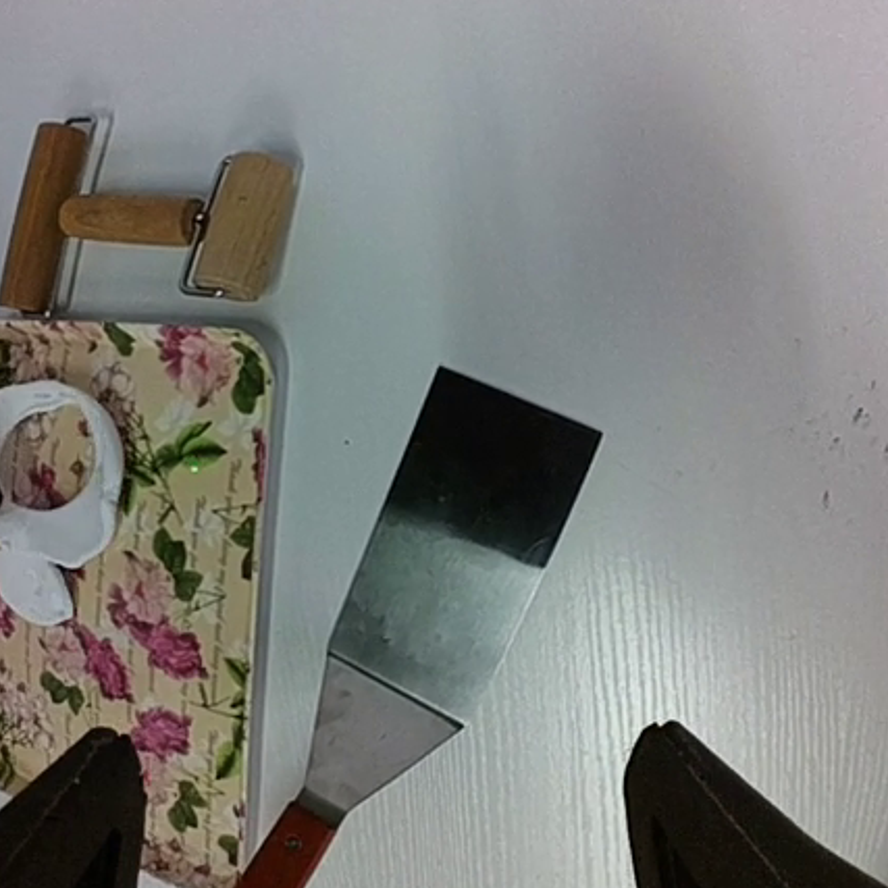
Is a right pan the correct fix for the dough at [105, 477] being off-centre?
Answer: no
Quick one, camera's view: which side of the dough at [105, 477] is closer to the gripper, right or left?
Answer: right
